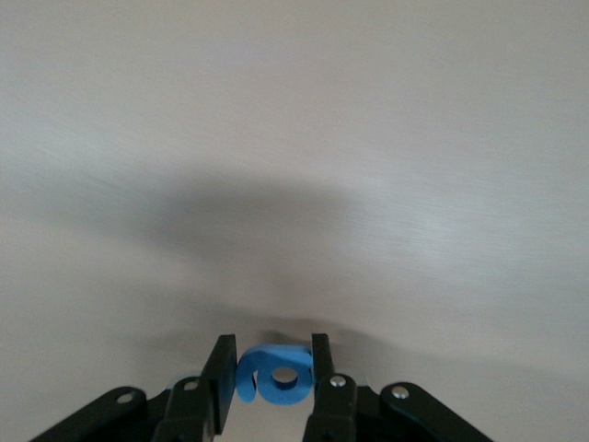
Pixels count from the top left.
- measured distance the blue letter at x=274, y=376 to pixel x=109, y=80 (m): 0.162
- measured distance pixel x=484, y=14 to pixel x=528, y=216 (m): 0.095
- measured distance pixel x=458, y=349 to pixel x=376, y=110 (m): 0.119
